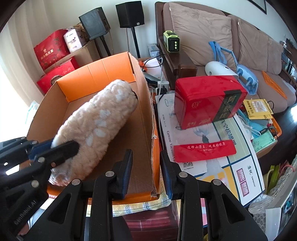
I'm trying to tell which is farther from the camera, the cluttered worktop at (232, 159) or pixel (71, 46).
I'd go with pixel (71, 46).

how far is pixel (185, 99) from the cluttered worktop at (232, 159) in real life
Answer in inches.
Roughly 8.1in.

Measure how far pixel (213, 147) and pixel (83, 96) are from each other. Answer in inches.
roughly 15.8in

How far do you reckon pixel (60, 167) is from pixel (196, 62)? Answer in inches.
Just about 33.1in.

